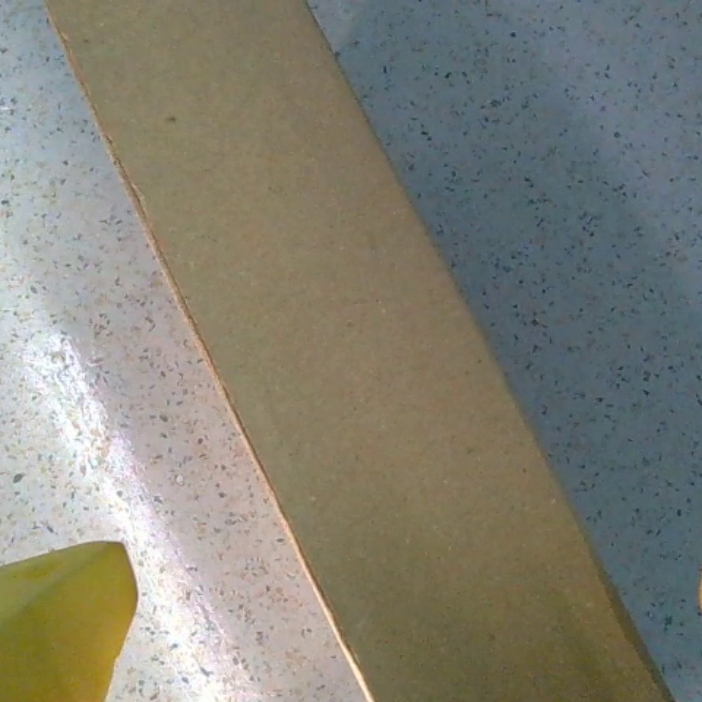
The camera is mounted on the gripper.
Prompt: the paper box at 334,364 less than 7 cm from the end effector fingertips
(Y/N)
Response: Y.

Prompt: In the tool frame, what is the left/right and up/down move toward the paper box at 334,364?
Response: Left by 1.5 cm and up by 2.3 cm.

